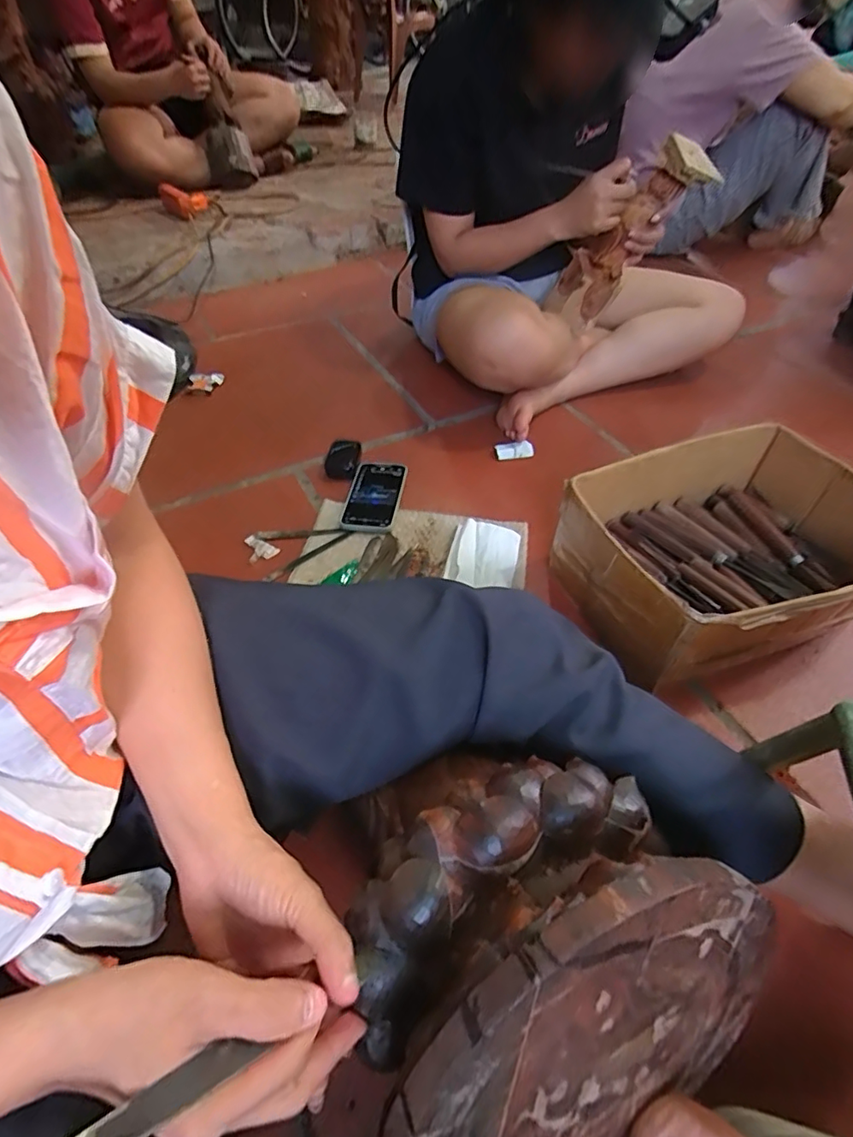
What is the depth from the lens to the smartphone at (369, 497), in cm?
83.1
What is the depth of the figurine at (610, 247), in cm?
86.2
